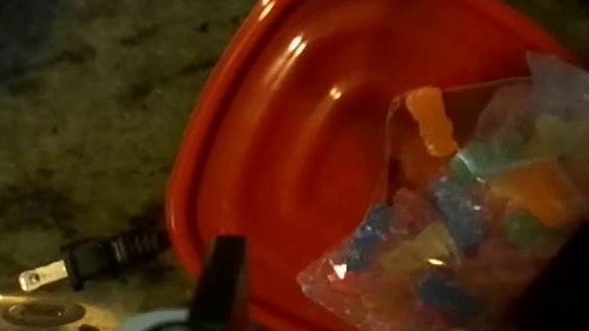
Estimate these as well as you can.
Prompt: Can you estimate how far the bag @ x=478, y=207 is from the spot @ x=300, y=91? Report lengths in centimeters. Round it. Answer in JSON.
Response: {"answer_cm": 8}

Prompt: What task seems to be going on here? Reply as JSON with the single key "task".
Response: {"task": "handling a clear bag of colorful candy over a red container, perhaps to pour the candy in"}

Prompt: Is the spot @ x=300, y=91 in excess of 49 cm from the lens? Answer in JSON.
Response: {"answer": false}

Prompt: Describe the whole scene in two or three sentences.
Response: A red plastic container sits on a mottled, stone-like countertop, with a clear bag of colorful gummy-looking candies over its right side. A black electrical plug with metal prongs lies to the left of the container. Dark shapes, possibly parts of a gripper, intrude at the bottom and right edges.

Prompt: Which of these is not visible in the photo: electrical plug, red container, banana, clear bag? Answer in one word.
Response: Banana

